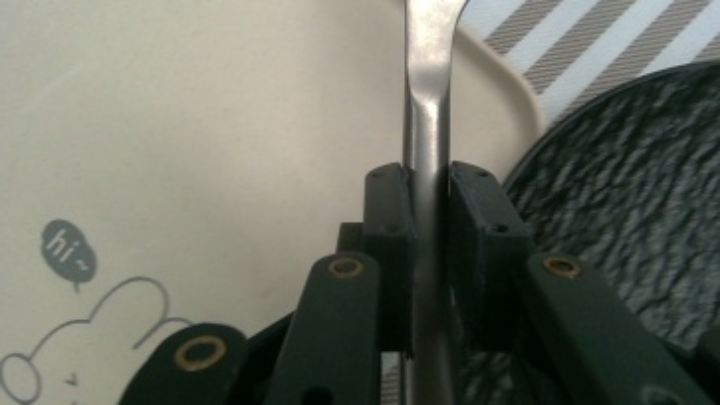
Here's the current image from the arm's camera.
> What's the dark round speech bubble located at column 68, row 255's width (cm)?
1.8 centimetres.
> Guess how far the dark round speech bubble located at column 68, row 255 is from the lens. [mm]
180 millimetres.
